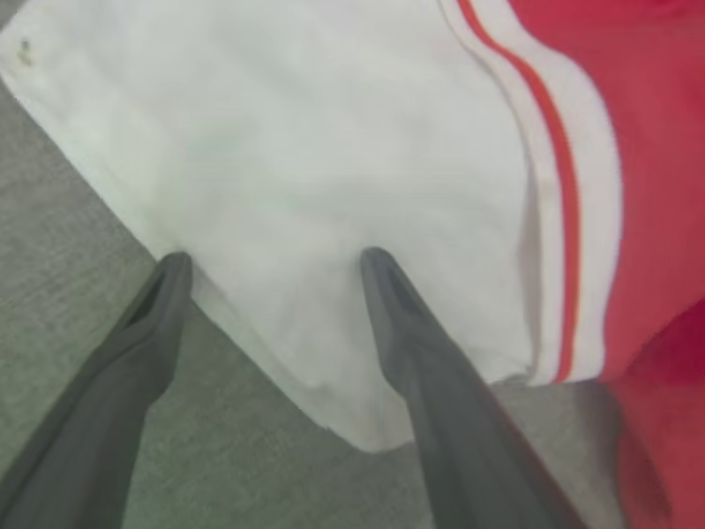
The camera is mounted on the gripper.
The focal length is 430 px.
i need the depth for the white sleeve seen at 281,132
(in centimeters) A rough figure will do. Answer: 11 centimetres
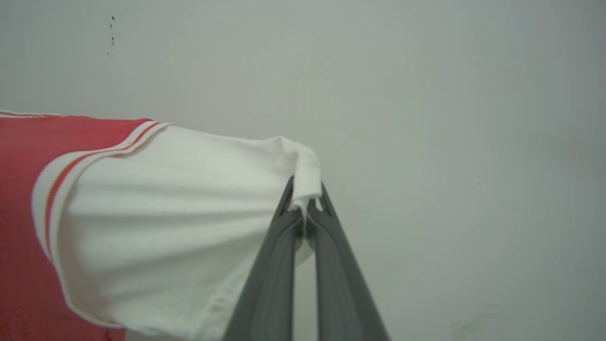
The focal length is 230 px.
i need the depth for the spot at pixel 543,221
(in centimeters) A rough figure will do. Answer: 43 centimetres
